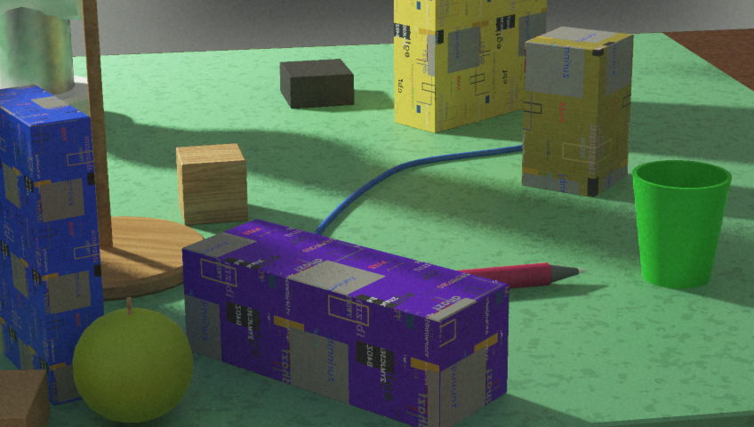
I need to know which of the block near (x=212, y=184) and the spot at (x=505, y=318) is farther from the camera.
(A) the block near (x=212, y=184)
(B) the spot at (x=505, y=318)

A

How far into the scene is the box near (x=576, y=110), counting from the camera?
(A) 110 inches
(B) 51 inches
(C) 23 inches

B

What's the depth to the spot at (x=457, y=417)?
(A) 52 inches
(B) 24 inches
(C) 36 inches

C

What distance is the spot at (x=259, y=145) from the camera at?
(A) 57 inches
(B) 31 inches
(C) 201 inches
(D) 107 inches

A

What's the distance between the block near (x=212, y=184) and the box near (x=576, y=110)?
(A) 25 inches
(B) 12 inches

B

